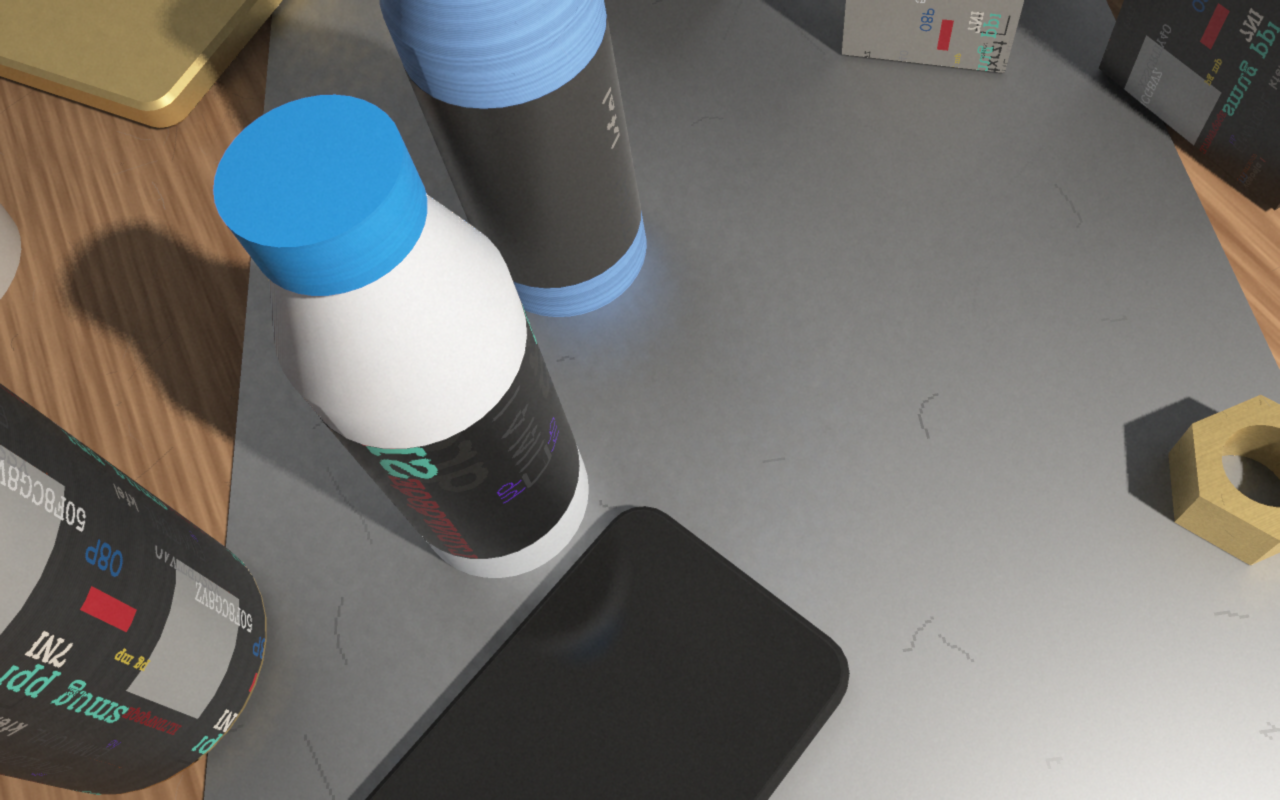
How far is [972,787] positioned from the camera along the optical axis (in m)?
0.228

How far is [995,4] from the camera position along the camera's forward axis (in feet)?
0.985

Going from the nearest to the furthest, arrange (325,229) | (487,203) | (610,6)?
(325,229), (487,203), (610,6)

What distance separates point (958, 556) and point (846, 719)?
49 millimetres

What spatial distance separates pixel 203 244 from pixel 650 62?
0.156 m

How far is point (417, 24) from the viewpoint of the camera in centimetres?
21.1

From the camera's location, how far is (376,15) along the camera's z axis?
0.367 metres

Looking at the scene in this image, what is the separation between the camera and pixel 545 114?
22.8 centimetres

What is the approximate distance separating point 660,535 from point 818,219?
11.1 centimetres

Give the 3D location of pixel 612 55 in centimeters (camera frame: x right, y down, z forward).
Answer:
(-0.6, -8.1, 24.1)

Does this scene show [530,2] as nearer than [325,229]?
No

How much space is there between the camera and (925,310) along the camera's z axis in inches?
11.26

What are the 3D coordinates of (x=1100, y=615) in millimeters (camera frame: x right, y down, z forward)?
(108, 51, 242)

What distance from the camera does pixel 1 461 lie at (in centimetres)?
17.0

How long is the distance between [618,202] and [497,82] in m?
0.060

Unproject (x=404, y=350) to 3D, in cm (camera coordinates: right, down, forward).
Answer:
(-4.0, -0.8, 17.5)

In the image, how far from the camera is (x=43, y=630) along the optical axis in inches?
7.20

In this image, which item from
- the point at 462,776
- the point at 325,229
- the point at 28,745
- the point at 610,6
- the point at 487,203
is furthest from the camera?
the point at 610,6

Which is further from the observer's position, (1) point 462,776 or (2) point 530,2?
(1) point 462,776

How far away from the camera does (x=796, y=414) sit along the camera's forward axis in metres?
0.276

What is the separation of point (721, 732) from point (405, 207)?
5.44 inches

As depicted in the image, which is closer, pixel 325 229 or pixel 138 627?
pixel 325 229

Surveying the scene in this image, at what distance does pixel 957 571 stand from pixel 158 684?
183 millimetres
